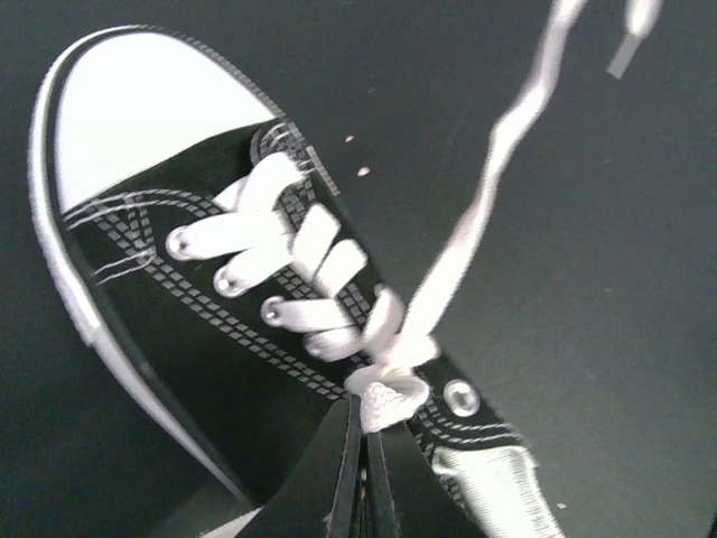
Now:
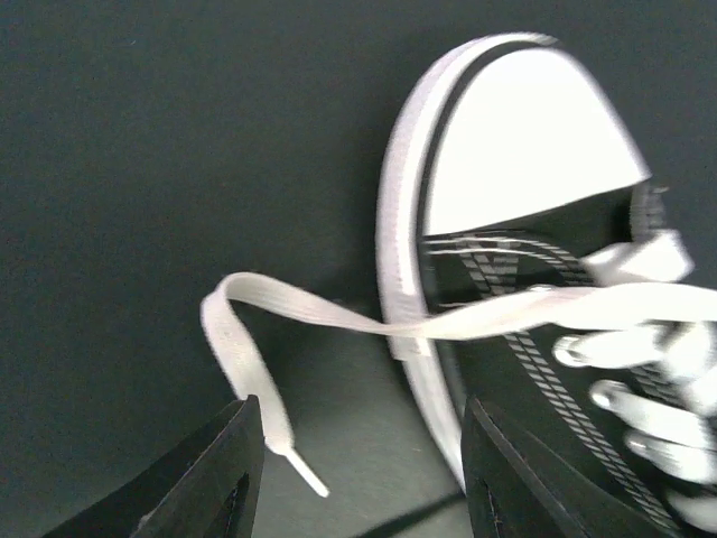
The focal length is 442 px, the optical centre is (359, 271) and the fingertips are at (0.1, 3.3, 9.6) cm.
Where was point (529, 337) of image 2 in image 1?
[184, 280]
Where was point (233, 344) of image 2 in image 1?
out of view
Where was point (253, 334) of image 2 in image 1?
out of view
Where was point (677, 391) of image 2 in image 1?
[312, 285]
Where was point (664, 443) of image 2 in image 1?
[322, 333]
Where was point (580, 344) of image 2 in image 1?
[228, 271]
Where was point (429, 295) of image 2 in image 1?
[80, 266]
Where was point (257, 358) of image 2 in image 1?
out of view
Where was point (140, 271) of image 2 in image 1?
out of view
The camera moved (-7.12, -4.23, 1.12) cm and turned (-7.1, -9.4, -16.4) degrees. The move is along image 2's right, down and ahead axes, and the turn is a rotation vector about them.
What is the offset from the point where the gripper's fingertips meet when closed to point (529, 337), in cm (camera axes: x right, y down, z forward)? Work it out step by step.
In image 1: (184, 280)
Lens distortion: small
Corrected for the turn = (184, 280) rotated by (7.1, 9.4, 16.4) degrees = (273, 189)
Disparity in x = 273 - 529 = -256 px
Pixels from centre = 273 - 359 = -86 px
Depth = (focal length * move right - pixels from centre * move ahead) / disparity = (442 * (-7.12) - (-86) * 1.12) / (-256) = (-3147.04 - (-96.32)) / (-256) = -3050.72 / (-256) = 11.9 cm
Right of the camera = (x - centre x) * depth / focal length = (529 - 359) * 11.9 / 442 = 4.6 cm
Down from the camera = (y - centre y) * depth / focal length = (337 - 271) * 11.9 / 442 = 1.8 cm
From the fingertips = (right, down, depth) - fingertips = (4.6, 1.8, 11.9) - (0.1, 3.3, 9.6) = (4.5, -1.5, 2.3) cm
Between the fingers? no
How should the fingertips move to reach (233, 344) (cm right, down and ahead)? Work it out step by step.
In image 1: out of view, so can't triangulate
Estimated depth: about 12.0 cm
Right of the camera = (x - centre x) * depth / focal length = (233 - 359) * 12.0 / 442 = -3.4 cm
Down from the camera = (y - centre y) * depth / focal length = (344 - 271) * 12.0 / 442 = 2.0 cm
From the fingertips = (right, down, depth) - fingertips = (-3.4, 2.0, 12.0) - (0.1, 3.3, 9.6) = (-3.5, -1.3, 2.4) cm
Between the fingers? no
